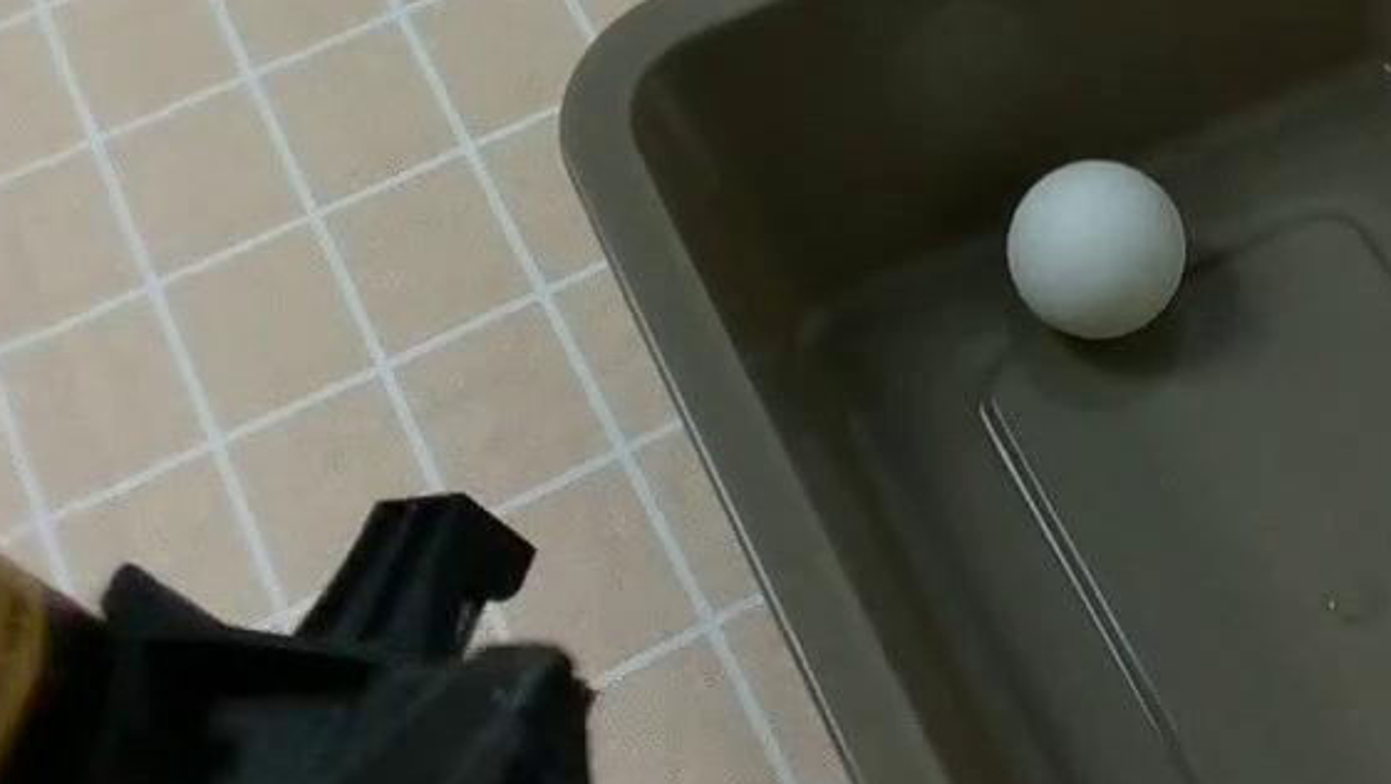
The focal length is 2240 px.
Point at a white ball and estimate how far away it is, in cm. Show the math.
Pixel: (1099, 219)
Opposite edges: (1007, 250), (1186, 250)
Span in the image = 1186 - 1007 = 179 px
Actual span ≈ 4.0 cm
Depth = focal length × actual span / span in the image = 2240 × 4.0 / 179 = 50.1 cm
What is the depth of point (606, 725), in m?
0.469
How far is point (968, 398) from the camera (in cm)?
51.0
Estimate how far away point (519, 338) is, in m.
0.521
